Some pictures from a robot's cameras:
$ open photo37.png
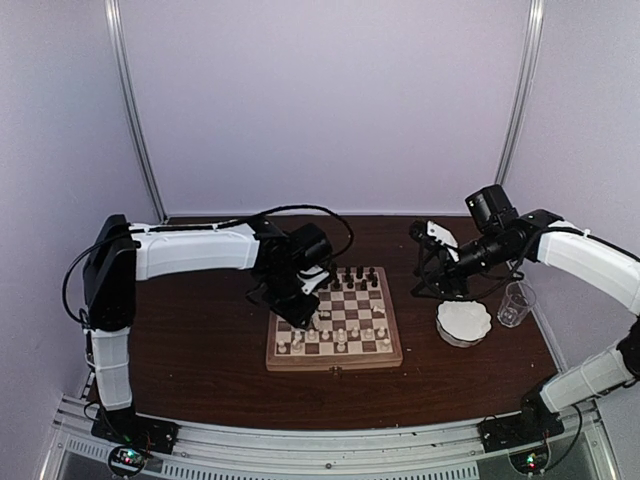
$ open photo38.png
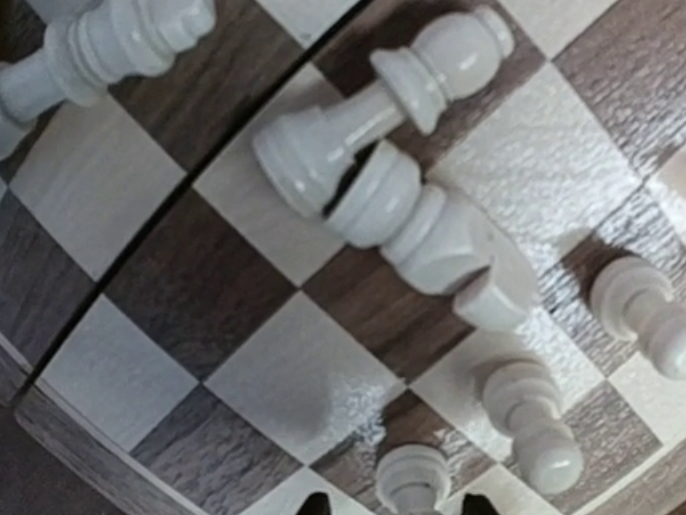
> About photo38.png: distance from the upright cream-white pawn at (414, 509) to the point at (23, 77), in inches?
4.2
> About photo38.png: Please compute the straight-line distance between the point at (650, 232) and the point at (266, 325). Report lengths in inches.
3.0
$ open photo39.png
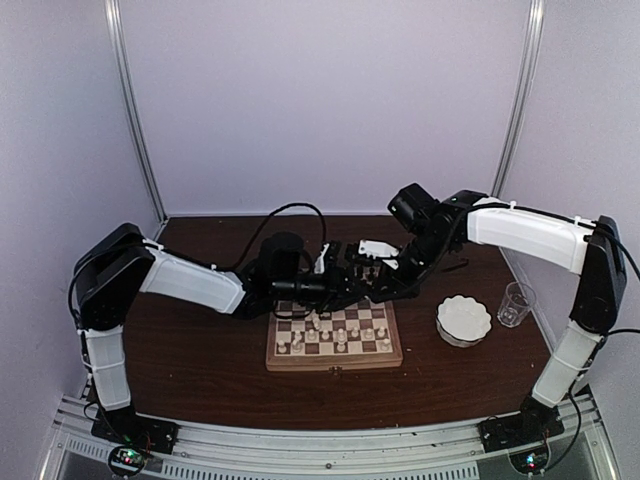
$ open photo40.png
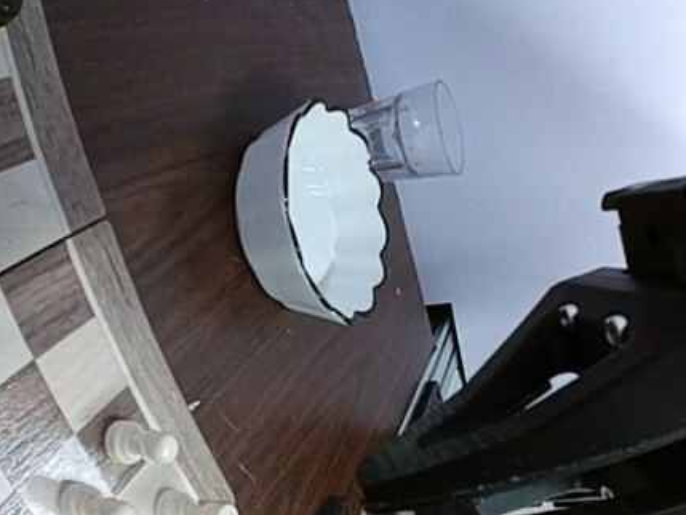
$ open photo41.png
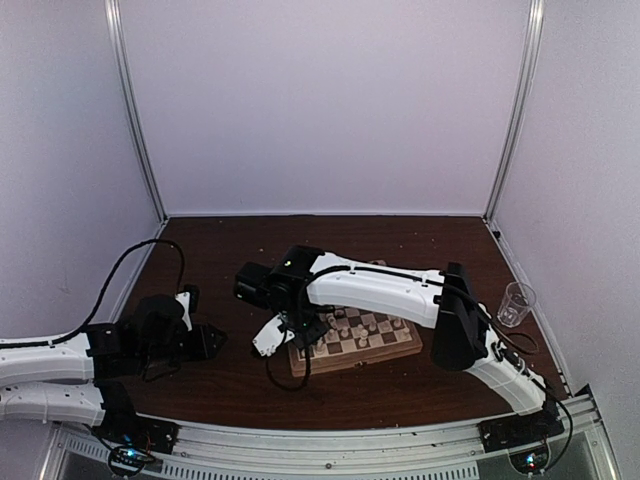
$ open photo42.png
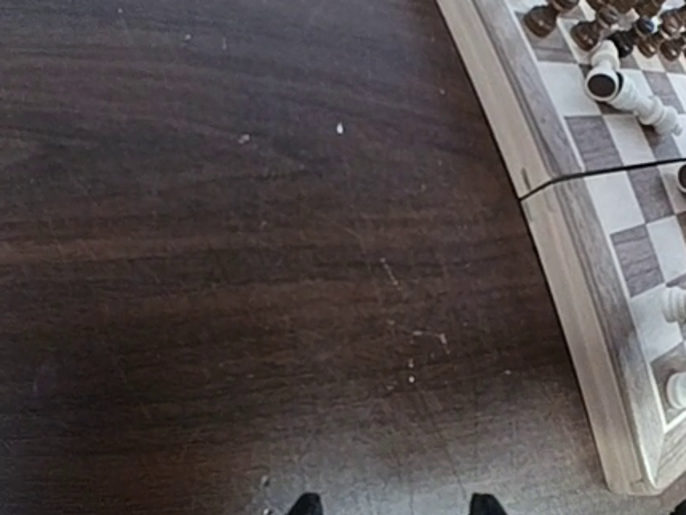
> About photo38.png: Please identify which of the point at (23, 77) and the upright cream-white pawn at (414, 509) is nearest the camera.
point at (23, 77)
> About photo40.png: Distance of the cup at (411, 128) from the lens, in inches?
16.5
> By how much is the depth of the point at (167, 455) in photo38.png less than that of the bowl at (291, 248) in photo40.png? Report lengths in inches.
6.4
